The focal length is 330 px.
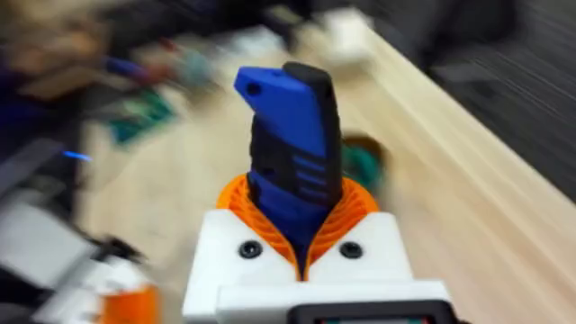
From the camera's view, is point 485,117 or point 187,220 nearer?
point 187,220

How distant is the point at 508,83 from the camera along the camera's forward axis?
1806 millimetres

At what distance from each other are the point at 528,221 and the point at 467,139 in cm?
16.8

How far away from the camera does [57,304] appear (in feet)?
1.14

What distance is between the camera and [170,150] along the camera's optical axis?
721 mm

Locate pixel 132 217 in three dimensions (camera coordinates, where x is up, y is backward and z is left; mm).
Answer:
(-115, -627, 303)

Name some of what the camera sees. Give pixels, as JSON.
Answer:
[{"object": "blue screwdriver", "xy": [290, 148]}]

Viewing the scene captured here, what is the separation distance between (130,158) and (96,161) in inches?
3.39

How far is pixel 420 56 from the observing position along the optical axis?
1.18 meters

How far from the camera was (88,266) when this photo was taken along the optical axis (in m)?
0.37

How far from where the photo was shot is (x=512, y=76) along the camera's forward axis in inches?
72.02

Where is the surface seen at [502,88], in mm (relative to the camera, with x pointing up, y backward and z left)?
(373, -1787, -1147)

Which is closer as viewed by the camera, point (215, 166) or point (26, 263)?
point (26, 263)

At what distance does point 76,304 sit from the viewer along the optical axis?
345 mm

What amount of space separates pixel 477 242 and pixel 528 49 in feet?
6.52

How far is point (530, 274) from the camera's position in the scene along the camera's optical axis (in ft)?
1.44

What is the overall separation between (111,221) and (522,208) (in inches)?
27.82
